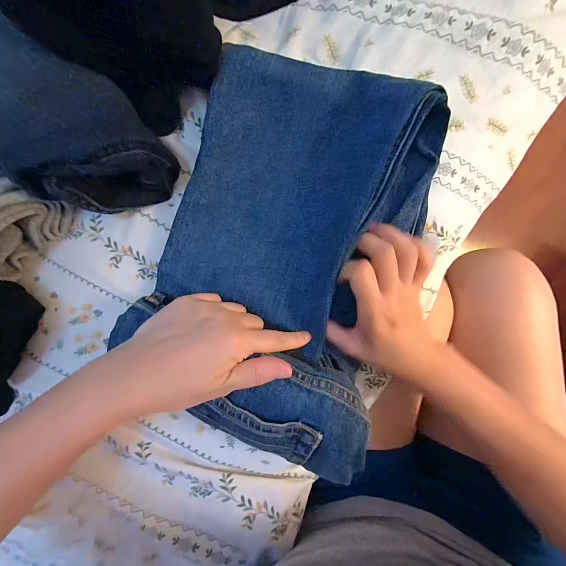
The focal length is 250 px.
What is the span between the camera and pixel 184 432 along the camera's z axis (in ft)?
0.847

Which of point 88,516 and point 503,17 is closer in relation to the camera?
point 503,17

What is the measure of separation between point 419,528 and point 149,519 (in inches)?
10.94

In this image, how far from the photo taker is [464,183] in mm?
248

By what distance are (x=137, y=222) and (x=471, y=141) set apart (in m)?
0.333

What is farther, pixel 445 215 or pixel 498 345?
pixel 498 345

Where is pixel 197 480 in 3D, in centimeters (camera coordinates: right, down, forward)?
(-8.7, 20.0, 25.7)

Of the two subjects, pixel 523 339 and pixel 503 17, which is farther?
pixel 523 339

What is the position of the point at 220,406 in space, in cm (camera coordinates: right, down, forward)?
(-4.9, 9.9, 20.2)

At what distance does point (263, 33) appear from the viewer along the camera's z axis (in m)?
0.248

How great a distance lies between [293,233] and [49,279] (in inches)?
10.55

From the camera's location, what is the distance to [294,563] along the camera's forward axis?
0.752 ft

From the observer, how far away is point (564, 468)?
7.97 inches

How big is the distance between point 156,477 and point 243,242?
25.9 centimetres

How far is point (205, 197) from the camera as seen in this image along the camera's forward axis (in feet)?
0.799

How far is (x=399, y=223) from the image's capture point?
9.17 inches

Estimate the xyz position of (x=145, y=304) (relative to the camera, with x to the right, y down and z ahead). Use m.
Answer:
(-0.122, 0.019, 0.226)

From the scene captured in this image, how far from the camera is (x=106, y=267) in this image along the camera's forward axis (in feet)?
0.880

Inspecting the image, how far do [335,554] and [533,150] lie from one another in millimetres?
1253

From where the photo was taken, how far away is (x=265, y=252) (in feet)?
0.821

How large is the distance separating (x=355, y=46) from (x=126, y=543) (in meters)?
0.538
